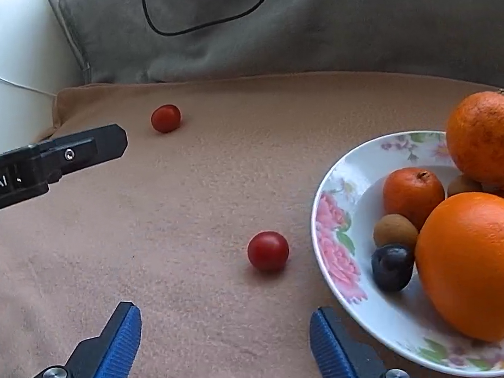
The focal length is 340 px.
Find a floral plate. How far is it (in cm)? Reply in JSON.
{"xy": [405, 322], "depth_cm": 13.8}
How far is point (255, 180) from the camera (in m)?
0.264
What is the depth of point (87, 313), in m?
0.214
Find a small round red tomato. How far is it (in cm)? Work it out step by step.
Position in the image: (269, 248)
Opposite edges: (247, 251), (289, 251)
Apparent span = 289 - 247 = 42 px
True span: about 2.5 cm
Distance from the camera = focal length * true span / apparent span = 340 * 2.5 / 42 = 20.2 cm
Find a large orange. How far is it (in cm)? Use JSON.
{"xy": [480, 260], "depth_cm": 10.4}
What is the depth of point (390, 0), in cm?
23.4
